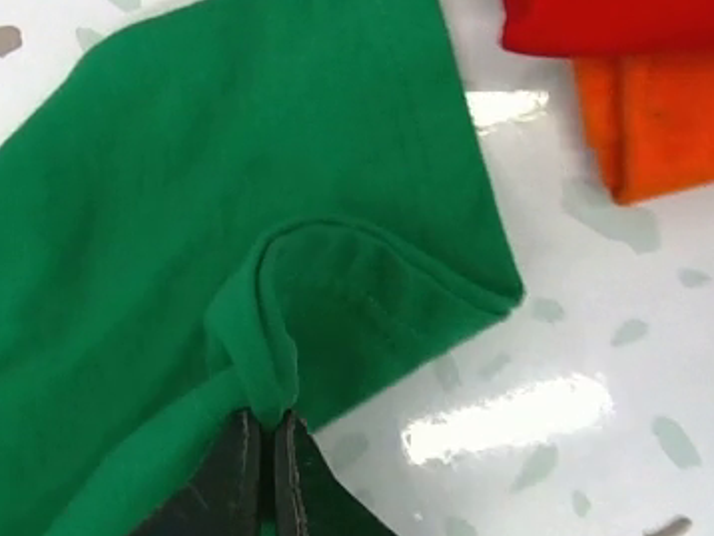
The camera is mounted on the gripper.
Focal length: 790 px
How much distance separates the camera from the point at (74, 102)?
20.6 cm
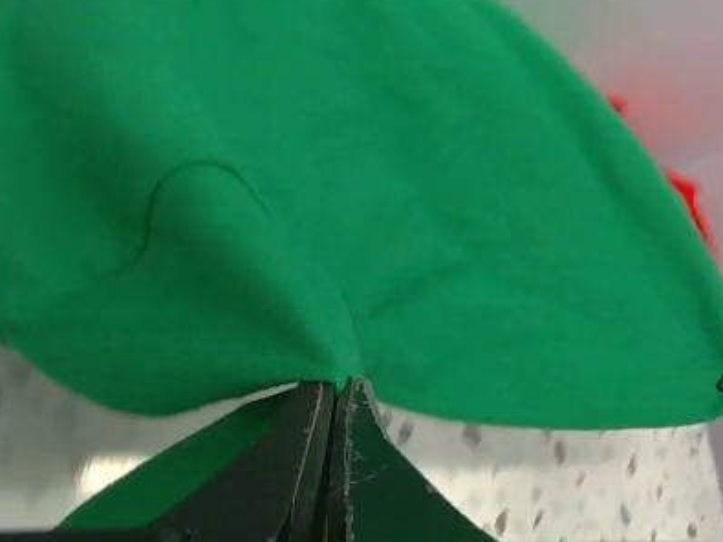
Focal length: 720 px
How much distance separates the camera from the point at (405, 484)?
8.9 cm
